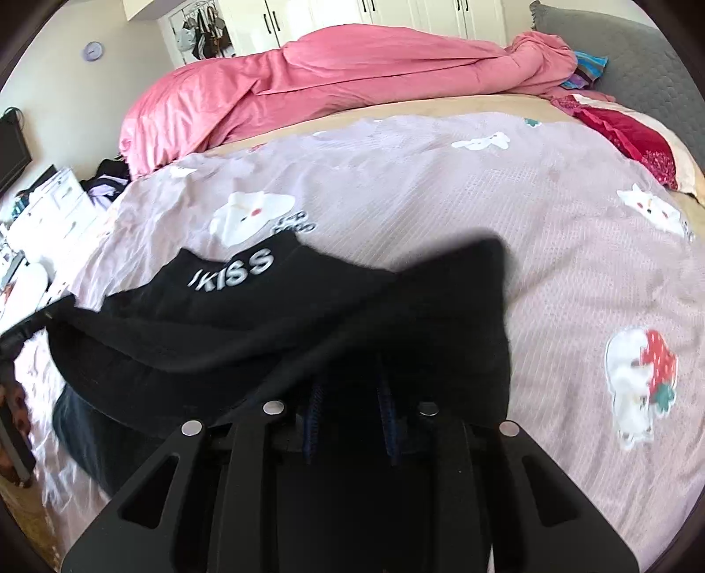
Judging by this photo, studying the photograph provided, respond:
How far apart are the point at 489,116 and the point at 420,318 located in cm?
45.8

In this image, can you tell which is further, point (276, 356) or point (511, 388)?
point (276, 356)

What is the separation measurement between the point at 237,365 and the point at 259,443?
120 millimetres

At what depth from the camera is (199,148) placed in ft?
2.246

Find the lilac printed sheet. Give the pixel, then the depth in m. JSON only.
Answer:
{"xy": [441, 199], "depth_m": 0.246}

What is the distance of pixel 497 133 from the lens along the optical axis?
33.8 cm

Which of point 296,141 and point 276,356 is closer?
point 276,356

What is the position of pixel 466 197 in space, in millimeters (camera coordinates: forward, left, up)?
(241, -116, 91)

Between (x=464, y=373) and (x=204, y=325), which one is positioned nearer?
(x=464, y=373)

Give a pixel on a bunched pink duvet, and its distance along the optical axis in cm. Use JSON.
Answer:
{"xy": [353, 75], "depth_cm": 56.5}

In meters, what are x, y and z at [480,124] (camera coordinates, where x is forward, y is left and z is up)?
(0.362, -0.223, 0.282)

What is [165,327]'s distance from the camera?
19.6cm

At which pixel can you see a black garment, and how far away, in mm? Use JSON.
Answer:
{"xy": [247, 318], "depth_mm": 190}

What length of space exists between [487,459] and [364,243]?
191mm

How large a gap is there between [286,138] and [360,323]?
474mm

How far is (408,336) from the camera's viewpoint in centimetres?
14.7

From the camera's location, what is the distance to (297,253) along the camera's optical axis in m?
0.212

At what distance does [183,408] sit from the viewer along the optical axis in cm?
15.1

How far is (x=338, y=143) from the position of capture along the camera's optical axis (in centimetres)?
38.9

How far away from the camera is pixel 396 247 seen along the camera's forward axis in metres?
0.216
